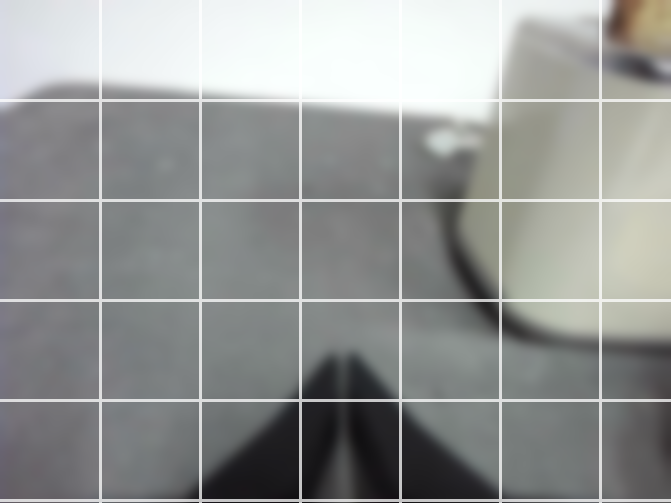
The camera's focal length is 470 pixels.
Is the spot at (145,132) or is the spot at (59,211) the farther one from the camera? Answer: spot at (145,132)
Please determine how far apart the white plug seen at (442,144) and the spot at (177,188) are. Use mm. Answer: 329
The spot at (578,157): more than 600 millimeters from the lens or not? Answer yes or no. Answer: no
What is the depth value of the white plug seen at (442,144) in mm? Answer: 600
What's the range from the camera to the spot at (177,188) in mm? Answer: 446
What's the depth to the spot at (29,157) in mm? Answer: 462
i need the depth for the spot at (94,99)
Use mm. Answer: 619
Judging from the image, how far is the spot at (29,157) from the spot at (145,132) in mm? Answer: 123
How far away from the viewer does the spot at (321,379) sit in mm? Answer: 106
